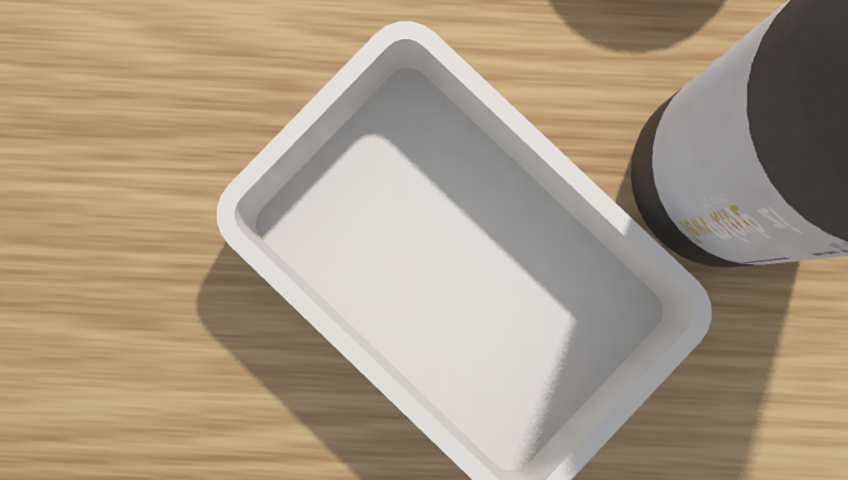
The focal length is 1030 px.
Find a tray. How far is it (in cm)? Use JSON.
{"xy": [463, 262], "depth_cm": 41.2}
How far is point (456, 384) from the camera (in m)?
0.410
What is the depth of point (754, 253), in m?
0.338
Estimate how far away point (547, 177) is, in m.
0.390
